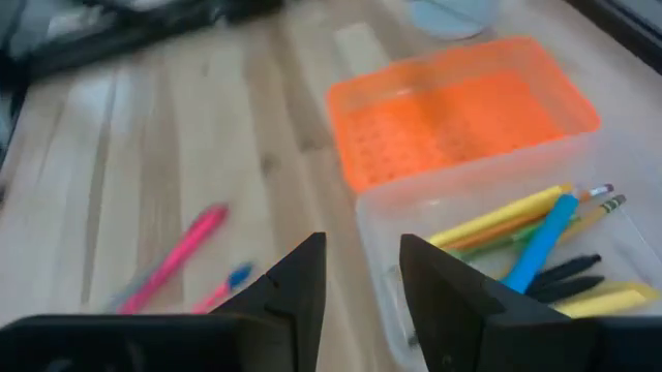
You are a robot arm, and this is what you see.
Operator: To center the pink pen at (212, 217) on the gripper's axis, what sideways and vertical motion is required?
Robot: Go 12.5 centimeters to the left and 8.2 centimeters down.
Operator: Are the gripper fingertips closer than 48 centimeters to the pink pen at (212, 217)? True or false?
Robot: True
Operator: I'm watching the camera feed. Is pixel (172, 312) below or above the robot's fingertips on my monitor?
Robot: In the picture, pixel (172, 312) is below the robot's fingertips.
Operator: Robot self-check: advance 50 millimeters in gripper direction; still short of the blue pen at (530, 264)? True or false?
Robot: True
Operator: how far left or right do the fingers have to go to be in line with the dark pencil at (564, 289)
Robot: That's 15.1 centimeters to the right.
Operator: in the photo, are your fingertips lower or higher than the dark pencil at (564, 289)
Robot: In the photo, the fingertips appear higher than the dark pencil at (564, 289).
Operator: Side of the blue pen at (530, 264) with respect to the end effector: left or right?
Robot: Looks like right.
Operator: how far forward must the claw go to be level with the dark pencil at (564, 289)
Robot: It's 9.9 centimeters.
